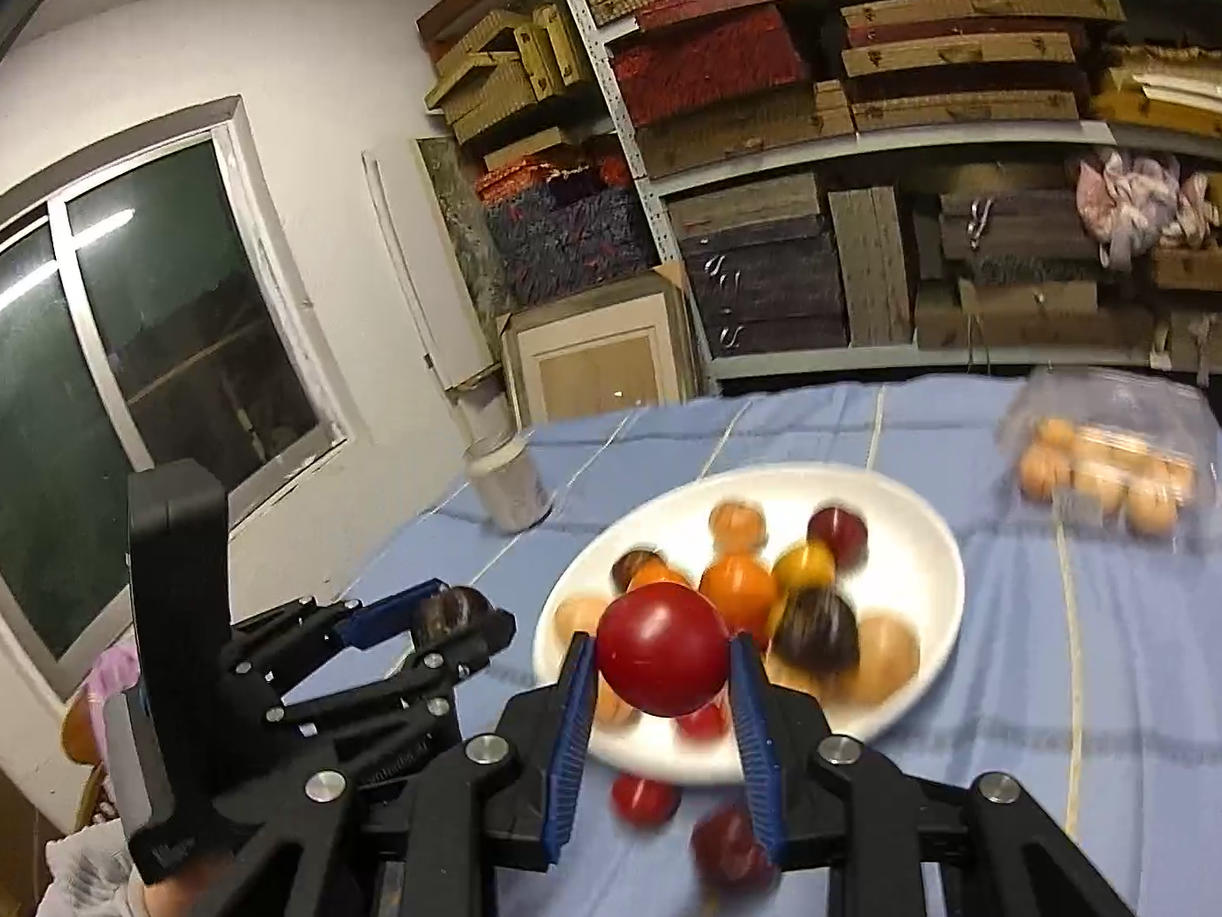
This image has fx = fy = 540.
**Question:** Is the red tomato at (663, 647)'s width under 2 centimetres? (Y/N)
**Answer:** N

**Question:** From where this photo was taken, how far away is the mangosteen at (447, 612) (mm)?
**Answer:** about 217 millimetres

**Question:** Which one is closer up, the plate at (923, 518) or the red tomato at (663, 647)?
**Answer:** the red tomato

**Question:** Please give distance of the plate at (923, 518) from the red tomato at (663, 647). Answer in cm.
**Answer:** about 25.6 centimetres

